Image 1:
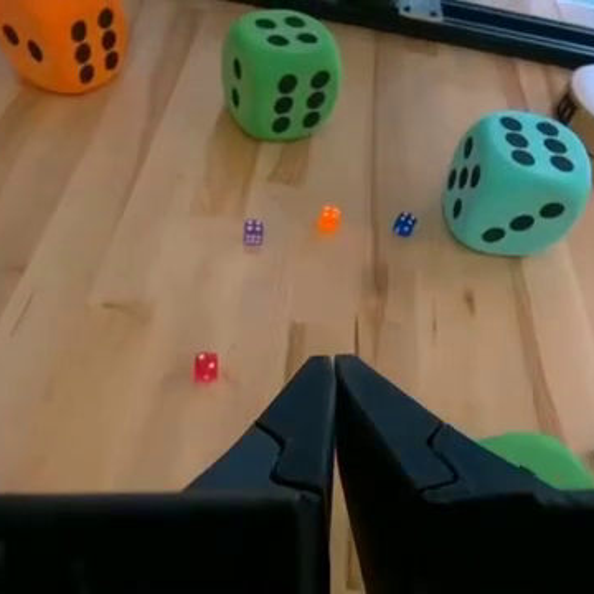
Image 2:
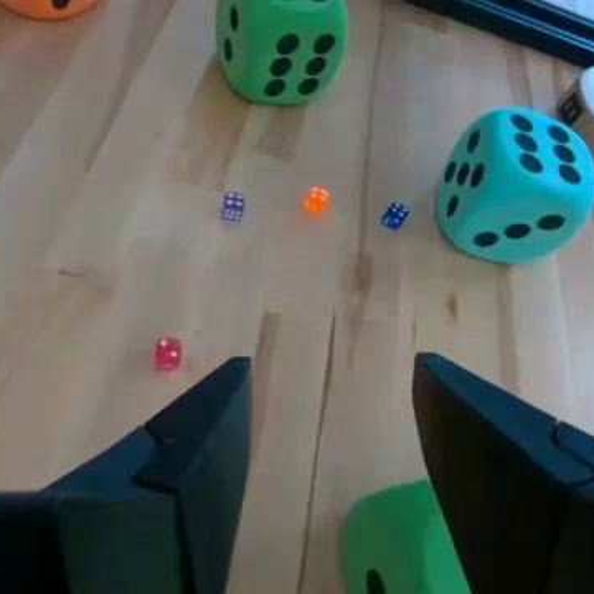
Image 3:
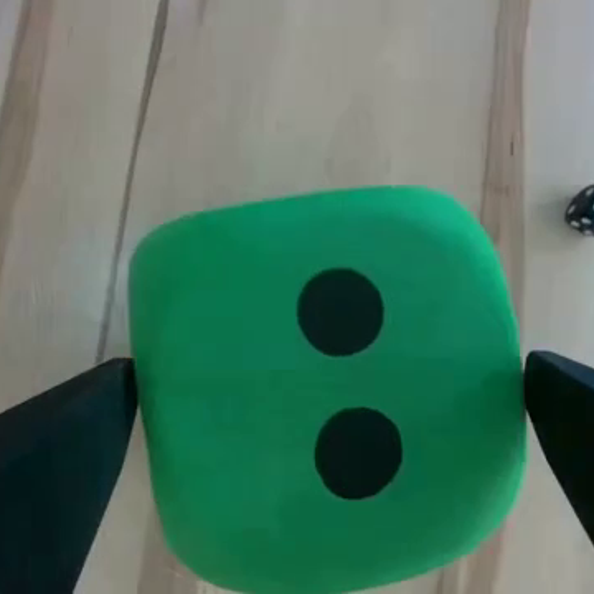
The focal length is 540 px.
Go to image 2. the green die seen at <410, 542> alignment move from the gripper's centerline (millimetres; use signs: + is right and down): [+36, +110]
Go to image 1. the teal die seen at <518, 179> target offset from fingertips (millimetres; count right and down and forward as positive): [+143, -2, +273]
